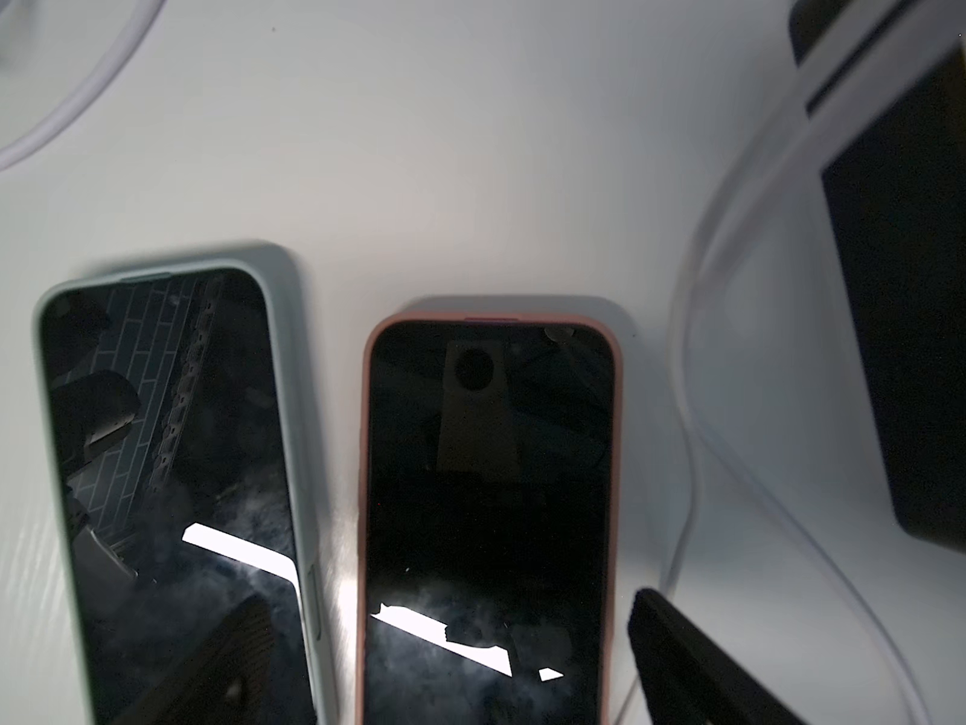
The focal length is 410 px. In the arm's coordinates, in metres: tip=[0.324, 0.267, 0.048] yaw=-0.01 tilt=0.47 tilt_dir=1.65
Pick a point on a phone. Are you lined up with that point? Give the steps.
Phone: at (492, 396)
Going straight down, the gripper lands at: (443, 559)
Error right in the picture ≈ 0.015 m
Error up in the picture ≈ 0.044 m
Picture right, in the arm's axes = (cos(yaw), sin(yaw)) = (cos(-0.01), sin(-0.01)) = (1.000, -0.010)
Picture up, in the arm's axes = (-sin(yaw), cos(yaw)) = (0.010, 1.000)
Move = error right × picture right + error up × picture up = 0.015 × (1.000, -0.010) + 0.044 × (0.010, 1.000) = (0.015, 0.044) m
New position = tip + move = (0.324, 0.267) + (0.015, 0.044) = (0.339, 0.311) m
Distance to move = √(0.015² + 0.044²) = 0.046 m
Lined up (within 0.02 m)? 0.046 ≥ 0.02, so no
